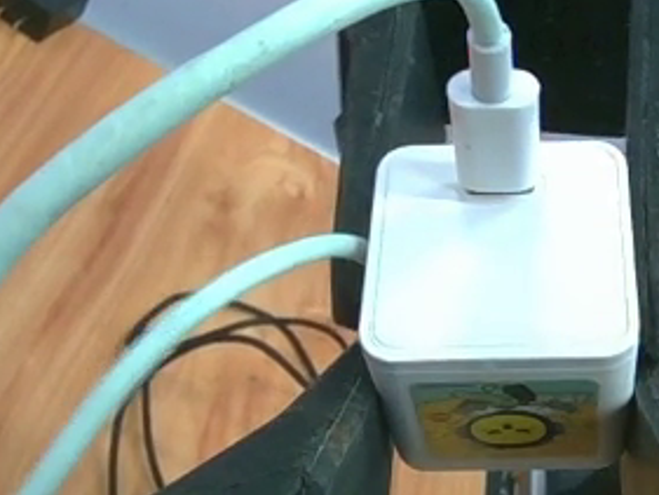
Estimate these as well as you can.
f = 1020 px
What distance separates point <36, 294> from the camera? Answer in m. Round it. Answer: about 0.55 metres
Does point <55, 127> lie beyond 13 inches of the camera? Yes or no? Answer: yes
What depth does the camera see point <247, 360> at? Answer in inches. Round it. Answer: about 23 inches
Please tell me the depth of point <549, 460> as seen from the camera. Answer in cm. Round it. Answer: about 13 centimetres
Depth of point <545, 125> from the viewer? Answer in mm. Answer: about 198 millimetres
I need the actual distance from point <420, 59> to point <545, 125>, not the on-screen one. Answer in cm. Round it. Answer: about 5 centimetres
